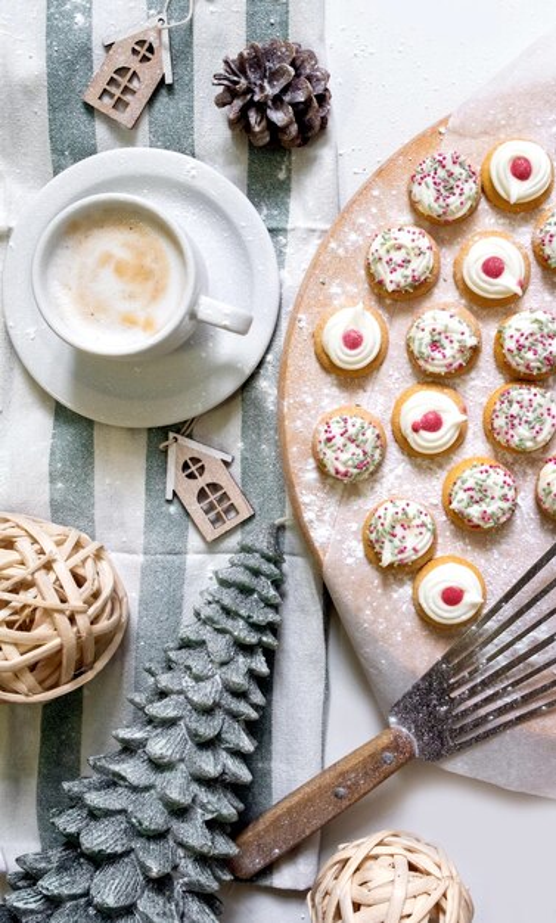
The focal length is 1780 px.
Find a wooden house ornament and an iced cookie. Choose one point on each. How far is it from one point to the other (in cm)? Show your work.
Wooden house ornament: at (205, 487), depth ≈ 94.8 cm
Iced cookie: at (429, 420), depth ≈ 90.3 cm
Offset in the image plane ≈ 12.0 cm
Depth offset = 94.8 - 90.3 = 4.5 cm
Total distance = √(offset in the image plane² + depth offset²) = √(12.0² + 4.5²) = 12.8 cm
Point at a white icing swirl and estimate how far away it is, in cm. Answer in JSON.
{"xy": [441, 341], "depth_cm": 90.7}
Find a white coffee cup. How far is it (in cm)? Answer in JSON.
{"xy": [123, 279], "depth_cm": 91.3}
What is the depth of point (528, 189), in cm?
90.5
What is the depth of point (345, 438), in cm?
90.6
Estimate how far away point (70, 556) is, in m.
0.904
